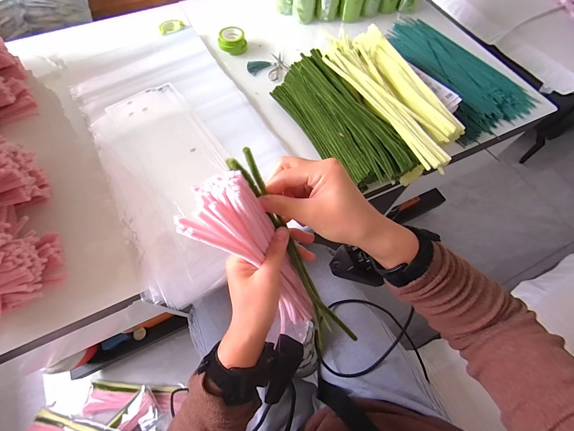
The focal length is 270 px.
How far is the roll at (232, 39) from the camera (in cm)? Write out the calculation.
Endpoints: (233, 26), (233, 55)
Real size ≈ 7.4 cm
Size in pixels = 55 − 26 = 29 px
Distance from the camera = focal length × real size ÷ size in pixels = 270 × 7.4 ÷ 29 = 68.9 cm
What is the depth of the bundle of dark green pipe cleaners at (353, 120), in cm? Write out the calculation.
Endpoints: (290, 66), (399, 179)
Real size ≈ 30.5 cm
Size in pixels = √((399 − 290)² + (179 − 66)²) = 157 px
Distance from the camera = focal length × real size ÷ size in pixels = 270 × 30.5 ÷ 157 = 52.5 cm
